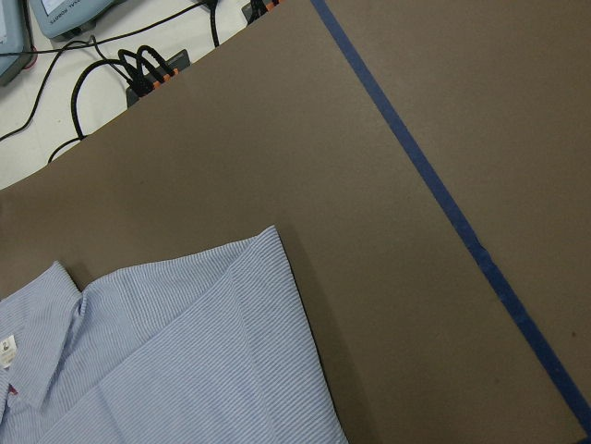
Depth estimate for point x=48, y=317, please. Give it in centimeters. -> 37.2
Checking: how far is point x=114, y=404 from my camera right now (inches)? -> 13.4
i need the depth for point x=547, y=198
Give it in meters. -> 0.284
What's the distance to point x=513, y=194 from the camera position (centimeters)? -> 29.1
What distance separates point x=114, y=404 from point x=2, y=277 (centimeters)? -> 18.3
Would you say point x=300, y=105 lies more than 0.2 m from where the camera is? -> yep
